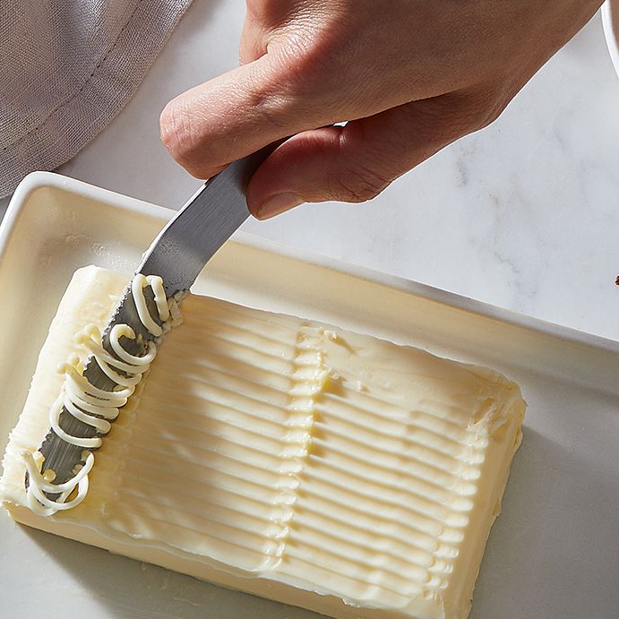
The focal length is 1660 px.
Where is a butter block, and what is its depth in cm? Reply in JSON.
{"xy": [284, 460], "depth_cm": 38.2}
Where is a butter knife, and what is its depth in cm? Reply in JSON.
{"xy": [175, 272], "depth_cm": 38.4}
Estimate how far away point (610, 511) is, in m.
0.411
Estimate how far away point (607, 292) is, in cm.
44.0
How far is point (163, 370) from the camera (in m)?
0.384
